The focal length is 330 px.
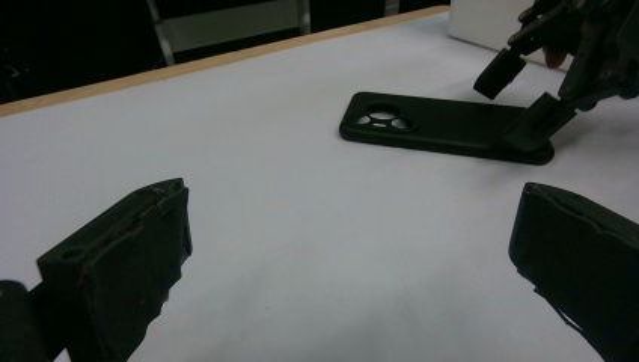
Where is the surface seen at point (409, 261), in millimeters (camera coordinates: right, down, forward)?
(50, 45, 182)

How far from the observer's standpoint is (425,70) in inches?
15.12

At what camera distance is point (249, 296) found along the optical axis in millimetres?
168

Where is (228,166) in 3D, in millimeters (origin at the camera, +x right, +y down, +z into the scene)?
(-71, -12, 254)

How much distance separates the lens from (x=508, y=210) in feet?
0.686

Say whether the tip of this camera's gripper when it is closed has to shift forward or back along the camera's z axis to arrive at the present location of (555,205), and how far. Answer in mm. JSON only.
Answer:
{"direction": "back", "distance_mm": 38}

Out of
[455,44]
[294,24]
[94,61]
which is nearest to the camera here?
[455,44]

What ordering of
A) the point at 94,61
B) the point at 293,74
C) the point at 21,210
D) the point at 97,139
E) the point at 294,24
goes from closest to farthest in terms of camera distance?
the point at 21,210, the point at 97,139, the point at 293,74, the point at 94,61, the point at 294,24

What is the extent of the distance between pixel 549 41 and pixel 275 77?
26.3cm

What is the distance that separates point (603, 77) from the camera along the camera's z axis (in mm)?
185

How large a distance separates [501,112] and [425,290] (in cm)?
19.5

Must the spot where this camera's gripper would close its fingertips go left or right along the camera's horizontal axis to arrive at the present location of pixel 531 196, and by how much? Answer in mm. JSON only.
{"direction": "right", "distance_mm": 43}

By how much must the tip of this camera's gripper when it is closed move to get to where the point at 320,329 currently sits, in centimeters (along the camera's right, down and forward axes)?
(-0.9, 6.2, 4.1)

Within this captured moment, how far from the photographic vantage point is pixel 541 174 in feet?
0.774

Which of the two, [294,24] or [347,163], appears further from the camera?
[294,24]

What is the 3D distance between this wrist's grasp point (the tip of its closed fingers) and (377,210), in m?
0.103

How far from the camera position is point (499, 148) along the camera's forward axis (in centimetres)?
24.6

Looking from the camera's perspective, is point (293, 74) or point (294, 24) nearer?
point (293, 74)

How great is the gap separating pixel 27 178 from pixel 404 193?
0.928ft

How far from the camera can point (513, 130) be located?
22.4 cm

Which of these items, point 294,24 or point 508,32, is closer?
point 508,32

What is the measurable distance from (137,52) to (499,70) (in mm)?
1609

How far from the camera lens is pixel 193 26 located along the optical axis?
157.3 centimetres

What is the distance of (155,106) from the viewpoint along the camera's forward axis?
0.334 meters

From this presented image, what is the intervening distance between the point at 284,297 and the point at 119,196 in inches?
5.77

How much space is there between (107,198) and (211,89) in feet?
0.579

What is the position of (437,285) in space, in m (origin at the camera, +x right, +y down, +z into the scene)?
(0.061, 0.054, 0.170)
